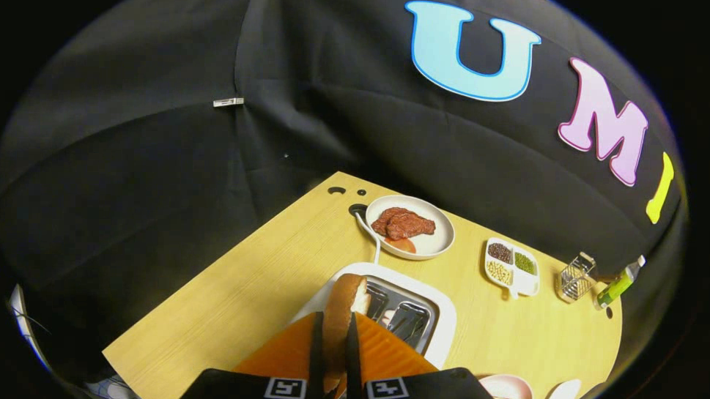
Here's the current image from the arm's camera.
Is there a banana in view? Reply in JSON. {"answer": "no"}
what is distance of the point at <463, 178> to the camera ~22.9 in.
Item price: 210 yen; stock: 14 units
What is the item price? 210 yen
what is distance of the point at <262, 108> to the camera ~25.6 in.
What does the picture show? A gripper with orange fingers holds a slice of bread over a white toaster on a wooden table, with dishes of food nearby and a black cloth backdrop behind.
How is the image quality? It is a wide fisheye view with dark, vignetted corners and a fairly clear center.
